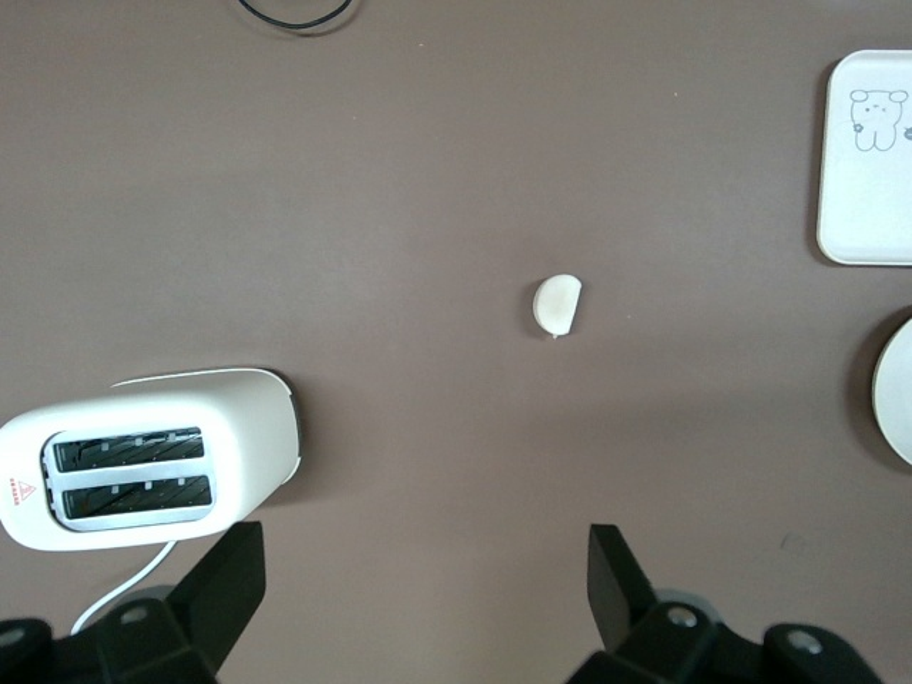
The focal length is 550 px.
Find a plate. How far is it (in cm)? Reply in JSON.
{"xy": [865, 174], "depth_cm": 59.1}
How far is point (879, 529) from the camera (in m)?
0.624
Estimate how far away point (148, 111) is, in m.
0.593
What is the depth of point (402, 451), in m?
0.622
